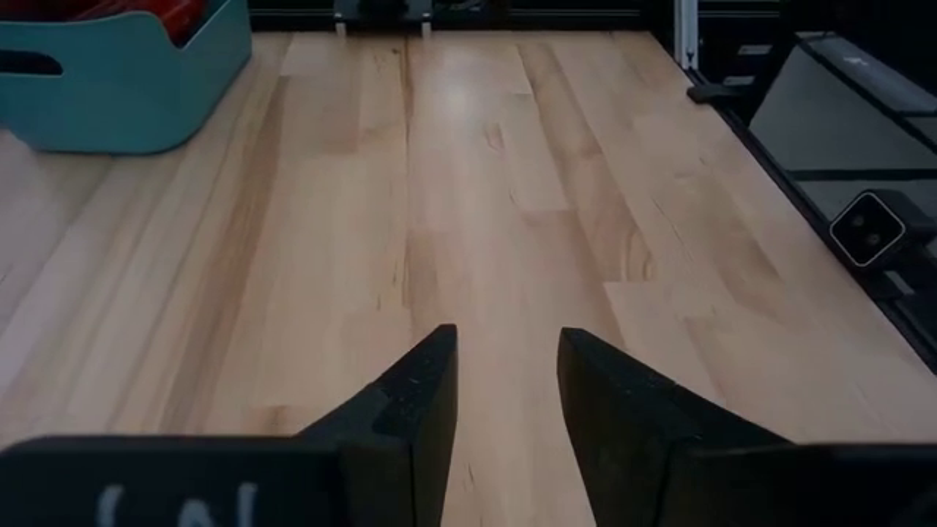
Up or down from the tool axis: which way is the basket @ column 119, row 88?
up

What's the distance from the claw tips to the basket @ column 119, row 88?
about 40.9cm

